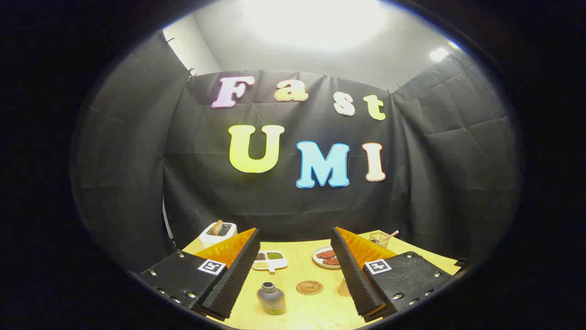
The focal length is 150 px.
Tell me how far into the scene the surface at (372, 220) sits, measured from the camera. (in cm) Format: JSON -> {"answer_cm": 87.0}
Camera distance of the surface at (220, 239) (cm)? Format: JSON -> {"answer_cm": 42.5}
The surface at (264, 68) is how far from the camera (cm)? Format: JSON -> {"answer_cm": 87.2}
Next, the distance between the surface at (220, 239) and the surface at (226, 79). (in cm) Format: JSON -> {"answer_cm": 111.4}
